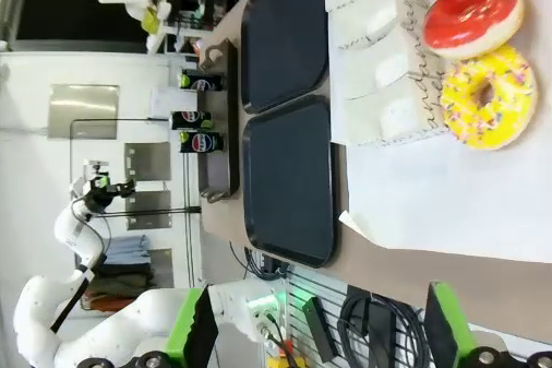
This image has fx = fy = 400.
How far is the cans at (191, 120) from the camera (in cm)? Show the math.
Actual size ≈ 10.8 cm
Opposite edges: (171, 120), (211, 120)
Size in pixels = 211 - 171 = 40 px
Depth = focal length · actual size / size in pixels = 400 · 10.8 / 40 = 108.0 cm
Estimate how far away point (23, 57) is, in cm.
305.0
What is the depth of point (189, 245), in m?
4.009
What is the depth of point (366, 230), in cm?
44.6
